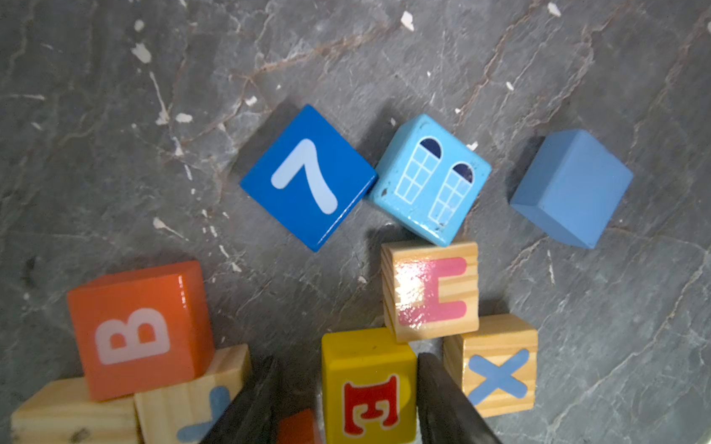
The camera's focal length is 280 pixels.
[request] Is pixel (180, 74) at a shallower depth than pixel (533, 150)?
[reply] yes
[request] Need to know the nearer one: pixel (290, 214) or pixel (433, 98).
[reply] pixel (290, 214)
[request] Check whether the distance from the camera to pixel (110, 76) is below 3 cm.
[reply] no
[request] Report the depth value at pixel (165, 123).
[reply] ~8.4 cm
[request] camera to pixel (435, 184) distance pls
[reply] ~8.4 cm
